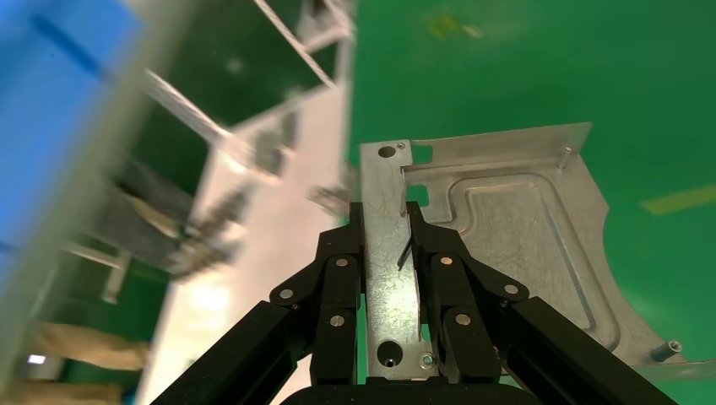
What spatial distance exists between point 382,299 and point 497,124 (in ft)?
1.085

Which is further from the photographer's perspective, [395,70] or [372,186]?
[395,70]

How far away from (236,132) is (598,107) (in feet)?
2.417

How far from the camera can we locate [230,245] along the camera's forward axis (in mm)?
688

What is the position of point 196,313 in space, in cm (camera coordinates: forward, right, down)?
(66.0, -29.3, 19.2)

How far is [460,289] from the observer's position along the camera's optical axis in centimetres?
10.5

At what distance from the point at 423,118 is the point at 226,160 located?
53.6 centimetres

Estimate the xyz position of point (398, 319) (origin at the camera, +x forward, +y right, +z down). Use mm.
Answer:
(124, 14, 38)

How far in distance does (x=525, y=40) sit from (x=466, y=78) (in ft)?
0.259

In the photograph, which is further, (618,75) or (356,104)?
(356,104)

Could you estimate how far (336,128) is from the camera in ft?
2.293

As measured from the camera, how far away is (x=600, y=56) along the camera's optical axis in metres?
0.379

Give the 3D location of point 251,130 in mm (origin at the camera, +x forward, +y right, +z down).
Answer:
(841, -247, -176)

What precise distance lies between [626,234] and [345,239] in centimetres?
26.4

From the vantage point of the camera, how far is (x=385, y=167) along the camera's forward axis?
168 mm

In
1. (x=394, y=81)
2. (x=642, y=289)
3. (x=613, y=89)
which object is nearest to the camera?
(x=642, y=289)

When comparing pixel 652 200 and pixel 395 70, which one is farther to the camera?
pixel 395 70

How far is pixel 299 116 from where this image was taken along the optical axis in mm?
775

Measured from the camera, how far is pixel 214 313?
636 mm

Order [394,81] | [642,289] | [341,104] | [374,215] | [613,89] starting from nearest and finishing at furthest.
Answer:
[374,215] < [642,289] < [613,89] < [394,81] < [341,104]

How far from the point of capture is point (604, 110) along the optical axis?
348mm

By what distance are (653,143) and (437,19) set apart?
341mm

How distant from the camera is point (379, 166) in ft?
0.553
